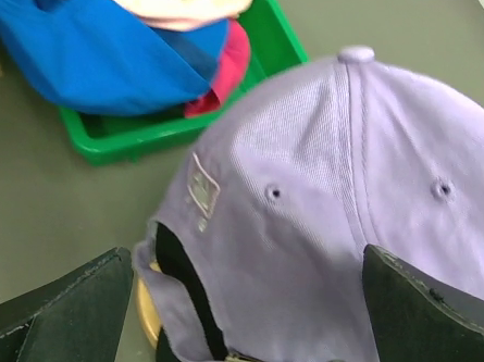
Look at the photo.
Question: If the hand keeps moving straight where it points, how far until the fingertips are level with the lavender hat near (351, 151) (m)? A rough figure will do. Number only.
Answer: 0.04

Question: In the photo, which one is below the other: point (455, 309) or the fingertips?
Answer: point (455, 309)

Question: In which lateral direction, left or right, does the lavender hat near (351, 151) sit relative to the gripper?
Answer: right

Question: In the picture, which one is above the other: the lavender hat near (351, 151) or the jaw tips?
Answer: the lavender hat near (351, 151)

